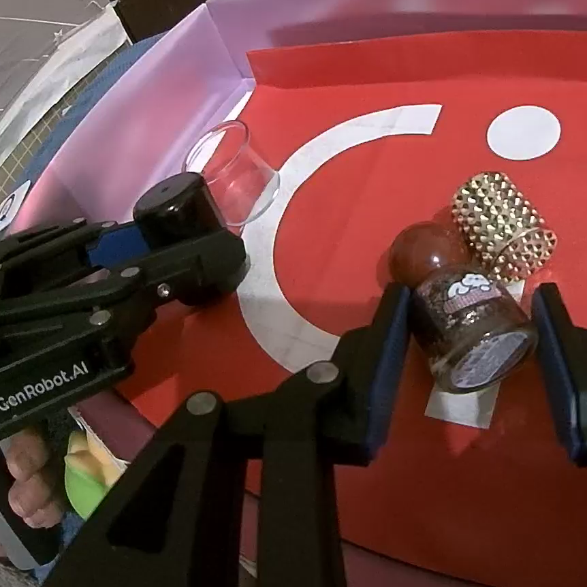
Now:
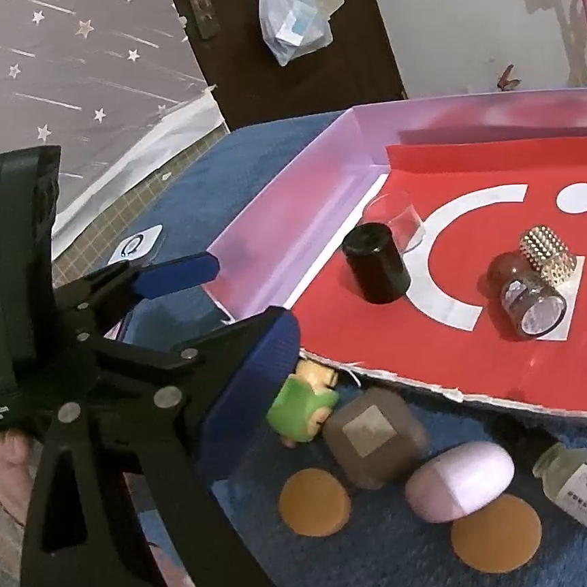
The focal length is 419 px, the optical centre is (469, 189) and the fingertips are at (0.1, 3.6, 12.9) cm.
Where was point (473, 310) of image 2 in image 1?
[329, 339]
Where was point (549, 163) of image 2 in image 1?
[483, 71]
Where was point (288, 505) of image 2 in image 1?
out of view
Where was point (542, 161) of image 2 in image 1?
[472, 67]
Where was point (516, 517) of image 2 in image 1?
out of view
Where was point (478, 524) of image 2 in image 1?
out of view
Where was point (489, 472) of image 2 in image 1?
out of view
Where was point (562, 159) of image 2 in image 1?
[504, 65]
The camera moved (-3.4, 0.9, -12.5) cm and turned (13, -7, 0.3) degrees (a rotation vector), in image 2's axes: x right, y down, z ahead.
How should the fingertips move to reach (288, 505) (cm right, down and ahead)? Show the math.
In image 1: out of view, so can't triangulate
Depth ≈ 14.8 cm
Right of the camera ≈ -8.9 cm
Down from the camera ≈ 15.6 cm
Offset = (right, down, depth) - fingertips = (-8.9, 15.6, 14.8) - (0.1, 3.6, 12.9) = (-9.0, 12.0, 1.9) cm
If I closed now, would that point be between the fingertips? no
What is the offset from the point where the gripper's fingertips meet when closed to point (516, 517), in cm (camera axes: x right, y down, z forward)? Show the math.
In image 1: out of view, so can't triangulate
Depth ≈ 13.2 cm
Right of the camera ≈ 1.9 cm
Down from the camera ≈ 13.5 cm
Offset = (right, down, depth) - fingertips = (1.9, 13.5, 13.2) - (0.1, 3.6, 12.9) = (1.8, 9.9, 0.3) cm
If I closed now, would that point be between the fingertips? no
